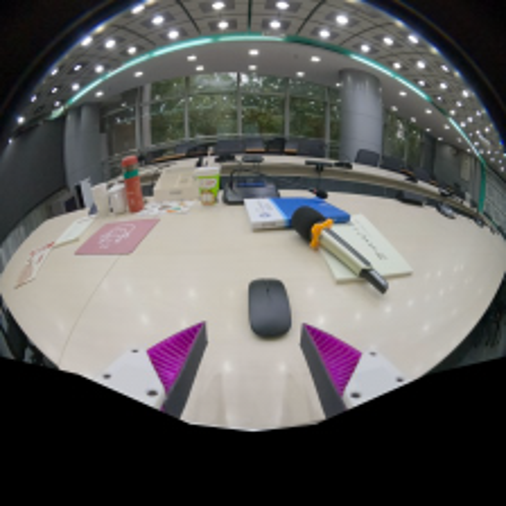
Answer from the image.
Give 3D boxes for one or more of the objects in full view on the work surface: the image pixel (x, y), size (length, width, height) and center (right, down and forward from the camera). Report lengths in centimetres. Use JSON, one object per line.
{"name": "black computer mouse", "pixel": [267, 299], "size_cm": [8.7, 5.3, 2.6], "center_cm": [2.2, 8.0, 27.4]}

